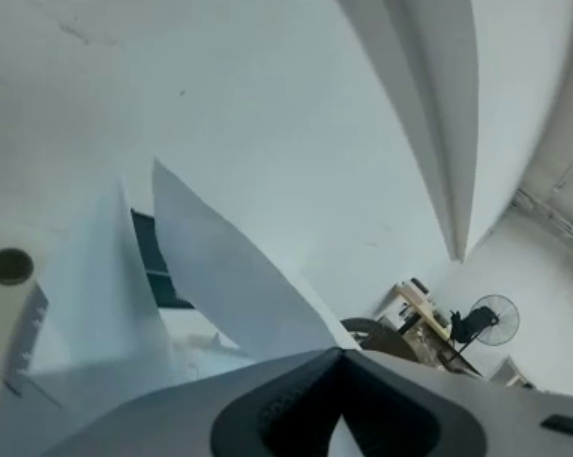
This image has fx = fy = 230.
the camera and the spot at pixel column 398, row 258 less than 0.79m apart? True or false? False
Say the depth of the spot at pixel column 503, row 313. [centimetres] About 211.3cm from the camera.
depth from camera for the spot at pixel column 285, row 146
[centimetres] Estimated at 46.4cm.
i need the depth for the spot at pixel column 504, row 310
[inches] I'd say 82.9in.
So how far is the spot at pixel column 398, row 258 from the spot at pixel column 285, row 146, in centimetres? Somewhere around 117.5cm.
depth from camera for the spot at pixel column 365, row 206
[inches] Maybe 29.7in.
